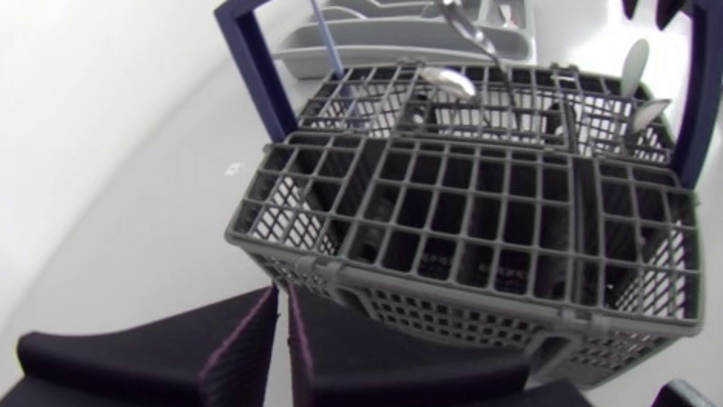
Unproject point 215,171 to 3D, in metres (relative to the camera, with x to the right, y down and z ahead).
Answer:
(-0.180, -0.040, 0.404)

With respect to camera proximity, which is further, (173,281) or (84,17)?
(84,17)

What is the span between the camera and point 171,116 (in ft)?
1.833

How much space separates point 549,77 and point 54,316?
1.910ft

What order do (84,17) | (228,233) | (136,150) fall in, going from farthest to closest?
(136,150) > (84,17) > (228,233)

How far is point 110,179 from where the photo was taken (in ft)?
1.605

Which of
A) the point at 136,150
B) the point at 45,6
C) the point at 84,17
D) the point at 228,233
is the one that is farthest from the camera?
the point at 136,150

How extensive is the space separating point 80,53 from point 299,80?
372 millimetres

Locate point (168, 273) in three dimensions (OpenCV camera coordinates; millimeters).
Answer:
(-196, 74, 315)

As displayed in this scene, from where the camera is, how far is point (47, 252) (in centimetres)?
39.8

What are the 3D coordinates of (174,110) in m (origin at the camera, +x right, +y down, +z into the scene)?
(-0.346, -0.179, 0.575)

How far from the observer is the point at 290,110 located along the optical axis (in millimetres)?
184

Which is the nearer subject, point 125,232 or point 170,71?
point 125,232

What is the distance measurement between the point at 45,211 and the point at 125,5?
386 millimetres

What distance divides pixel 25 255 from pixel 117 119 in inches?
11.44

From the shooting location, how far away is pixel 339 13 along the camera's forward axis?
20.08 inches

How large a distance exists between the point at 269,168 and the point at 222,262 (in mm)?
173

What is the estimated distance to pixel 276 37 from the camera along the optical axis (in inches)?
25.39

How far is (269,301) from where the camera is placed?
0.298ft

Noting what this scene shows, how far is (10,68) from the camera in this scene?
0.938 feet

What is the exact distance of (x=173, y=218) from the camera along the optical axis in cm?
37.0

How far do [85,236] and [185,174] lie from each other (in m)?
0.203

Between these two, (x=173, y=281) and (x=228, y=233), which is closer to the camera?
(x=228, y=233)
